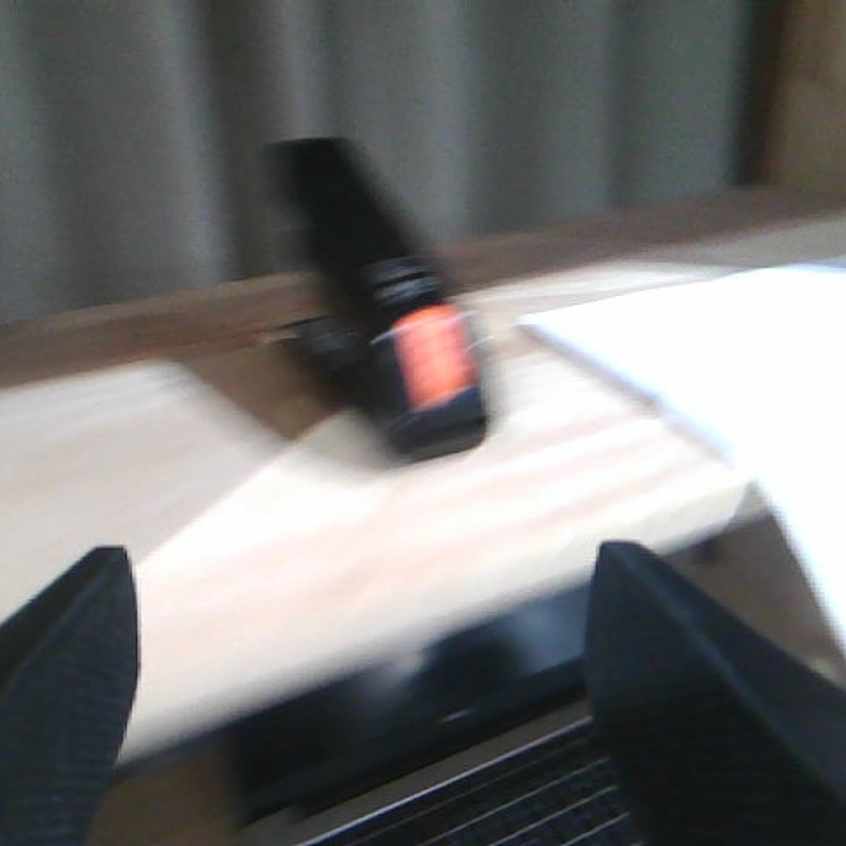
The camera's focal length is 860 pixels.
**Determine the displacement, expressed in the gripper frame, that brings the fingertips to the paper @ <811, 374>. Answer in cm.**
17.6 centimetres to the right, then 4.7 centimetres down, then 20.8 centimetres forward

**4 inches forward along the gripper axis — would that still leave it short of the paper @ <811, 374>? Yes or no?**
yes

